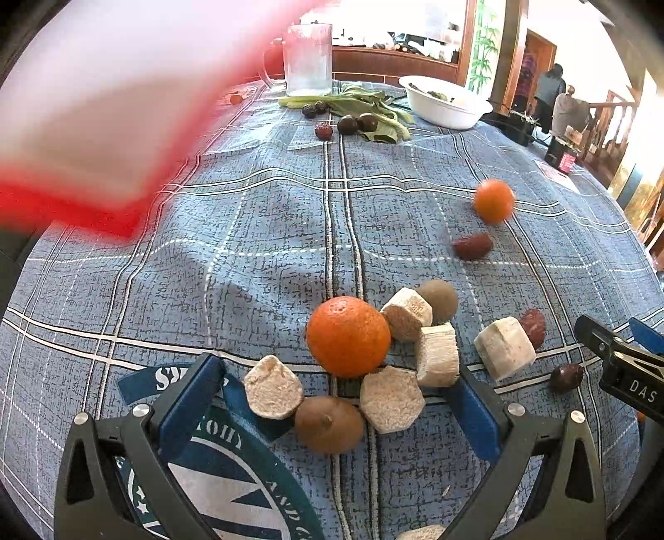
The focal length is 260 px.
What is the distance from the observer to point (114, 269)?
0.143m

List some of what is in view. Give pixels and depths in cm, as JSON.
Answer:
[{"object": "smaller orange", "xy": [493, 200], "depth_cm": 15.7}, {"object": "blue plaid worktop", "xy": [257, 232], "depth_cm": 16.0}, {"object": "red date", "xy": [472, 245], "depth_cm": 14.3}, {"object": "large orange", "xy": [347, 335], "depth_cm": 9.1}, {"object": "brown round fruit", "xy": [329, 424], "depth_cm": 8.0}]

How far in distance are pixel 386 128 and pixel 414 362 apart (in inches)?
10.94

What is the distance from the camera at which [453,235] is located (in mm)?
161

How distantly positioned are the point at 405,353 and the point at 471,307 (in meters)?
0.050

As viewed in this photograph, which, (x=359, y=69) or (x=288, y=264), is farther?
(x=359, y=69)

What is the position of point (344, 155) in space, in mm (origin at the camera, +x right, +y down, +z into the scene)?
(14, -117, 220)

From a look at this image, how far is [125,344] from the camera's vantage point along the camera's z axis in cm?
11.1

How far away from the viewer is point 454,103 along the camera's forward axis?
12.10 inches

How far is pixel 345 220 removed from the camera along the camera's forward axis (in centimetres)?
16.5

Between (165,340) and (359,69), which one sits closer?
(165,340)

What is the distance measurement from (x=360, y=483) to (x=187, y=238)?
168 millimetres

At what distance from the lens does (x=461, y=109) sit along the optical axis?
253mm

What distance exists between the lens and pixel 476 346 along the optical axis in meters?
0.110

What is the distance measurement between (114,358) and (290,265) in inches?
4.82

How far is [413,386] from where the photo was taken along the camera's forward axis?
0.090 metres

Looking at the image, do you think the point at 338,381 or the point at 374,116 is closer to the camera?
the point at 338,381

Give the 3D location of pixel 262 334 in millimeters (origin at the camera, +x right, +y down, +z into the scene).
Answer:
(-31, 25, 116)
